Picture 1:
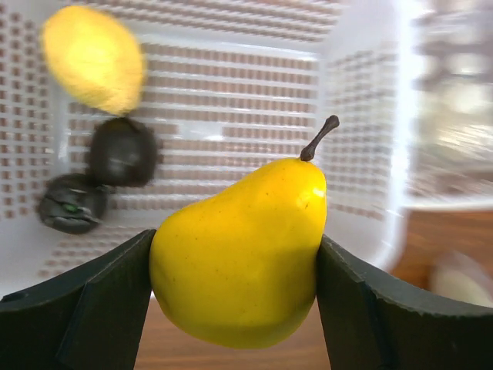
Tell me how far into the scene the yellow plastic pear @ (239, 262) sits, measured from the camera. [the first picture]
Around 112mm.
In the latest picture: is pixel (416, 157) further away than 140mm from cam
Yes.
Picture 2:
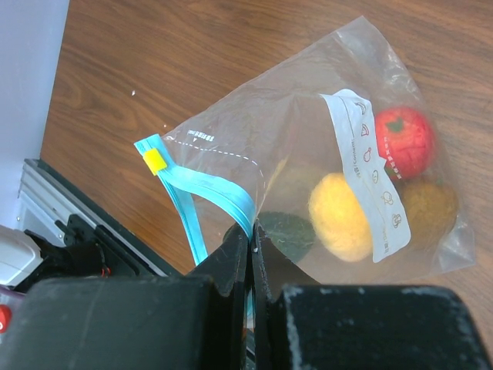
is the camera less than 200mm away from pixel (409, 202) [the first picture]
No.
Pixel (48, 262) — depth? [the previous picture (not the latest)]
Around 229mm.
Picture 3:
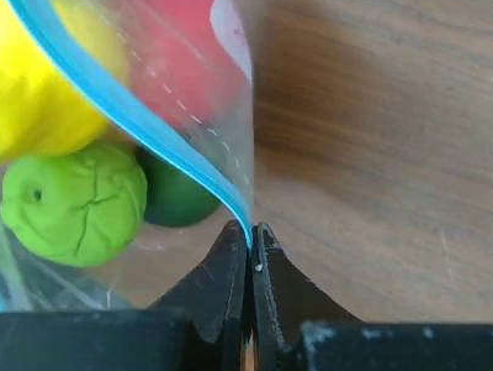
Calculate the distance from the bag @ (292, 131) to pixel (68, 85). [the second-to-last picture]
Around 477mm.
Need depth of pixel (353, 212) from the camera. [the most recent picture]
Around 382mm.
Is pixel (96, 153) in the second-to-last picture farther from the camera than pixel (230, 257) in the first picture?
Yes.
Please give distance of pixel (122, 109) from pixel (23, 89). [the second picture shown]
Around 249mm.
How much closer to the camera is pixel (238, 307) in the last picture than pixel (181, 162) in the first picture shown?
234mm.
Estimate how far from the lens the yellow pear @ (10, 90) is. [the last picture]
Around 155mm.
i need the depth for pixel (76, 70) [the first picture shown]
Around 224mm.
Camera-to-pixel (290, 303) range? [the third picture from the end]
Around 118mm.
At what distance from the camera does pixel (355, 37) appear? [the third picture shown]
Around 366mm.
